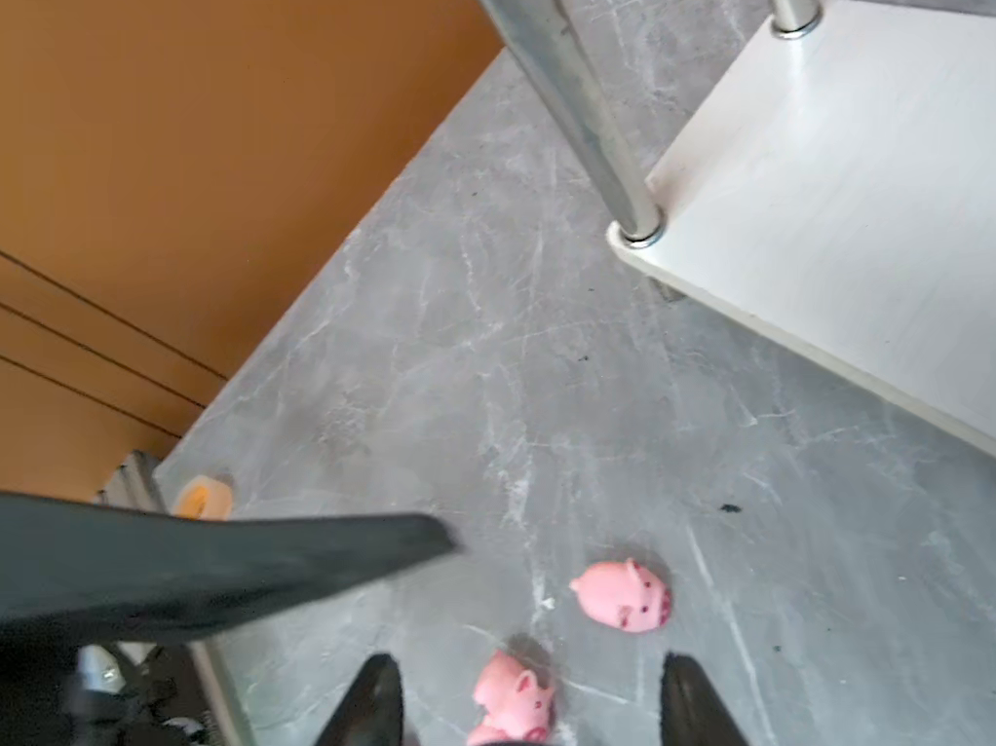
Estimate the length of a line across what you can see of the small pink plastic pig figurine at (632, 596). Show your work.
True span ~ 4.9 cm
Edge pixels: (579, 578), (670, 610)
Span in the image = sqrt((670 - 579)**2 + (610 - 578)**2) = 96 px
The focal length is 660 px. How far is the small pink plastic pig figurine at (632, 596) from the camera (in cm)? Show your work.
Distance from the camera = focal length * true span / span in the image = 660 * 4.9 / 96 = 33.7 cm
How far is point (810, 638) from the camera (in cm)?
31.1
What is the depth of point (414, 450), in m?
0.482
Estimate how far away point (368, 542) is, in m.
0.102
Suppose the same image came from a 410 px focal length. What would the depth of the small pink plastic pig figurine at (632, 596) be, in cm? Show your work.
Distance from the camera = focal length * true span / span in the image = 410 * 4.9 / 96 = 20.9 cm
